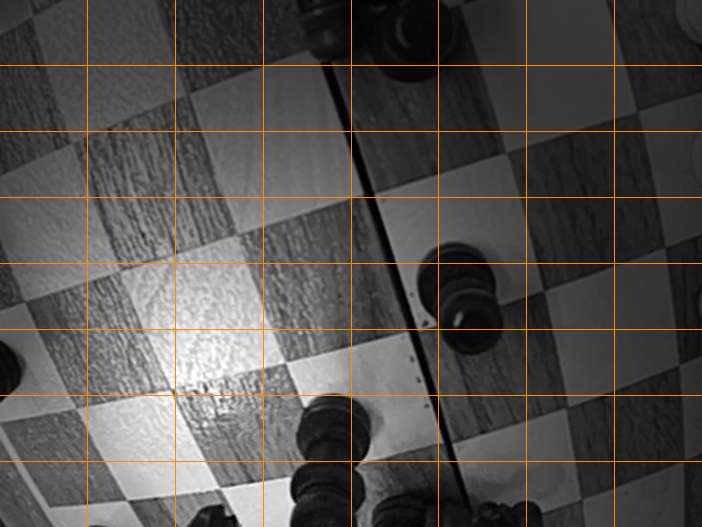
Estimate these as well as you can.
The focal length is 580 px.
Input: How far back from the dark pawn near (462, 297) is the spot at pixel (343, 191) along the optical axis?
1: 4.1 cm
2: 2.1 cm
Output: 2
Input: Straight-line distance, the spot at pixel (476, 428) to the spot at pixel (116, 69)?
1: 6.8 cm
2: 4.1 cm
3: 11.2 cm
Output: 3
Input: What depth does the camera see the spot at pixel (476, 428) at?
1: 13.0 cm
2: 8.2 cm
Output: 1
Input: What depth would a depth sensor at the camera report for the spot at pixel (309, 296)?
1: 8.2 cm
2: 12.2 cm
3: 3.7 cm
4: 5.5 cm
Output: 2
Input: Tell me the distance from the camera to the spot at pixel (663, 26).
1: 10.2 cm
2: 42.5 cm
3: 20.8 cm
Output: 1
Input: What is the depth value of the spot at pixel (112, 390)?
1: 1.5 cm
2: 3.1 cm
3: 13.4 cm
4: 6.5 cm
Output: 3
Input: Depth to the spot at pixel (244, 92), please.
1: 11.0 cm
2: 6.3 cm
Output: 1
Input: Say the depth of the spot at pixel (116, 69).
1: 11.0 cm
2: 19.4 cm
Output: 1
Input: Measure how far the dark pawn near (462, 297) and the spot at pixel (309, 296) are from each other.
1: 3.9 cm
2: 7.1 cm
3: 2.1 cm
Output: 1
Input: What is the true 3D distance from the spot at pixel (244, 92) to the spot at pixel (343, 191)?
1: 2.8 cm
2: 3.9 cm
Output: 1
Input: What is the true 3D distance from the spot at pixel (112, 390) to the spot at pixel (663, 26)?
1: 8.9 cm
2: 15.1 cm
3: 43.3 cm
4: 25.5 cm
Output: 2
